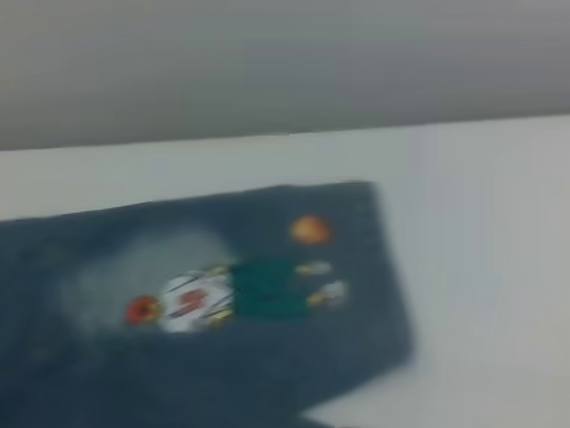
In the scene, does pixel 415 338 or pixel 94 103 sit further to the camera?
pixel 94 103

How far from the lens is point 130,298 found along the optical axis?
0.663 metres

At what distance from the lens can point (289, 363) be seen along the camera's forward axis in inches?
23.70

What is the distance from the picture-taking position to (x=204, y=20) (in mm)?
793

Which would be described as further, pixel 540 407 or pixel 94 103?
pixel 94 103

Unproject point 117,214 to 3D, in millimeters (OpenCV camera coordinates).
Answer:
(-143, 0, 734)

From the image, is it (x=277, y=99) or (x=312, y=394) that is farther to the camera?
(x=277, y=99)

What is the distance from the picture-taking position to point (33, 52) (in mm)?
835

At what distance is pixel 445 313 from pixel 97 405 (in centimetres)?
25.2

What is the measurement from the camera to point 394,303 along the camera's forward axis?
630 millimetres

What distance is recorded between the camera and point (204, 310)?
2.112 ft

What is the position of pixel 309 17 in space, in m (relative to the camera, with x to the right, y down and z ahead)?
(0.022, -0.173, 0.781)

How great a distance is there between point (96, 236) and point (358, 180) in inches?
8.87

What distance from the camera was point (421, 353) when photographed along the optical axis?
601mm

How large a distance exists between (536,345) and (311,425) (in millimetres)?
161

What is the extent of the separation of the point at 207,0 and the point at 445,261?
1.045 ft

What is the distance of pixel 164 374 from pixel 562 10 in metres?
0.438

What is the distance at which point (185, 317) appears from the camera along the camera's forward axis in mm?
642

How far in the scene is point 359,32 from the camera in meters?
0.781

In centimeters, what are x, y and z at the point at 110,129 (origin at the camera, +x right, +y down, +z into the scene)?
(-18.0, -8.8, 89.1)

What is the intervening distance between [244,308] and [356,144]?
0.673 ft
